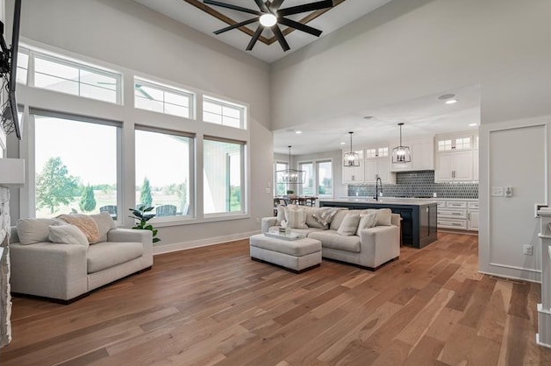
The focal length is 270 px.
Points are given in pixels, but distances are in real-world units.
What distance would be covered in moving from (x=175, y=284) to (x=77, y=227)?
1.46m

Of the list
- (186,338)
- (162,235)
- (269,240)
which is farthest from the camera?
(162,235)

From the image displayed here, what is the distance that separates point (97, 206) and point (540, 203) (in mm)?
6091

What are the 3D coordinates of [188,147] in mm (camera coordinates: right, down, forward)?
(-1749, -711, 5345)

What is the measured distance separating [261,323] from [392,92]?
4117 mm

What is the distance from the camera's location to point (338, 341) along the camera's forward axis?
81.7 inches

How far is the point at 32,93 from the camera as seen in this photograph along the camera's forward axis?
353 centimetres

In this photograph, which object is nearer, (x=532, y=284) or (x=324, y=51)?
(x=532, y=284)

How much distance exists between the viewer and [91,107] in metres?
4.04

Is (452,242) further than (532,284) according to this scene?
Yes

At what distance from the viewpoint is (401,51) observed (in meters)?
4.43

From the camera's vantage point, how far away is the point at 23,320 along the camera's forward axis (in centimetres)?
237

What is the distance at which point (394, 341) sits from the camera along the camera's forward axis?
6.80 ft

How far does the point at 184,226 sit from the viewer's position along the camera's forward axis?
510 centimetres

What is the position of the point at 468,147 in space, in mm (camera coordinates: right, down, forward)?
(4882, -900, 6799)

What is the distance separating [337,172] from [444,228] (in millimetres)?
4232

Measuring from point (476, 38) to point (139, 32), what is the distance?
5.23 metres

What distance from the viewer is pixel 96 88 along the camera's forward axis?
4189 millimetres

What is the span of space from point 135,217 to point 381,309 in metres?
3.84

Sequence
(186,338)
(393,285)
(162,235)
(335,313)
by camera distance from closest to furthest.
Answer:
(186,338) < (335,313) < (393,285) < (162,235)

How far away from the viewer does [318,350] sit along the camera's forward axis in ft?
6.42

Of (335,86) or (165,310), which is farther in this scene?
(335,86)

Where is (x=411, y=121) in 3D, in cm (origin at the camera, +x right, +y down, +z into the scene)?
(292, -133, 577)
